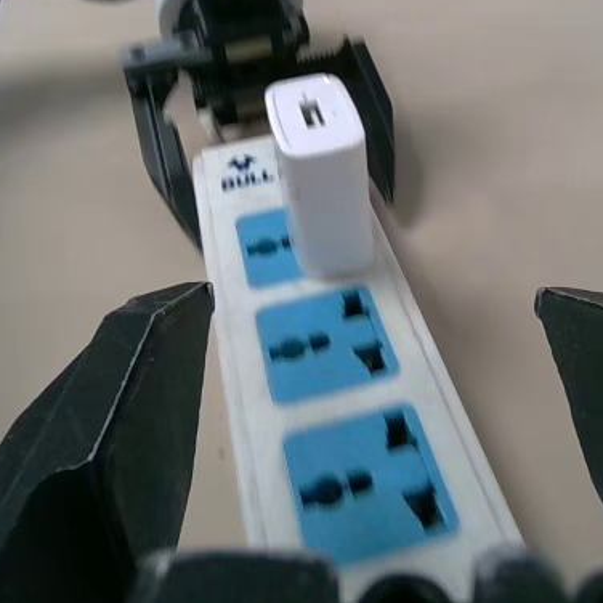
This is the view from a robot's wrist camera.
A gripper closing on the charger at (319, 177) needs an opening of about 0.022 m.
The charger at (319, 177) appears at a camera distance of 0.159 m.
